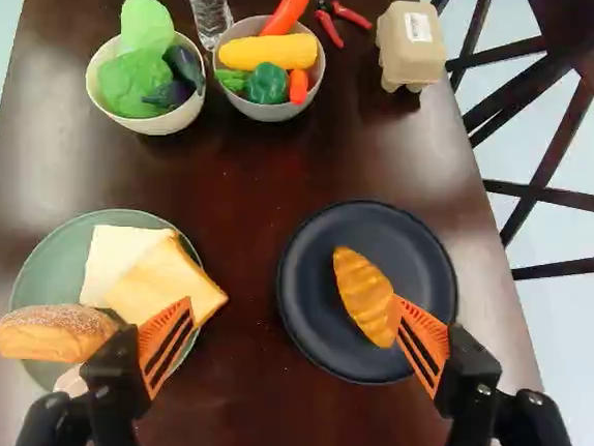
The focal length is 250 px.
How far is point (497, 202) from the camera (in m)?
1.212
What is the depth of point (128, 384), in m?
0.110
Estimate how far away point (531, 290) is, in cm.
112.9
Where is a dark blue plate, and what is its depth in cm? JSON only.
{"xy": [394, 240], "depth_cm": 37.7}
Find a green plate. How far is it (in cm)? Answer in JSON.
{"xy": [51, 274], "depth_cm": 33.9}
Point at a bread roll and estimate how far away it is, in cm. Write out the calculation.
Location: (60, 333)
Edge pixels: (55, 305), (55, 360)
Span in pixels = 360 − 305 = 55 px
Real span ≈ 6.3 cm
Depth = focal length × real span ÷ span in pixels = 250 × 6.3 ÷ 55 = 28.6 cm
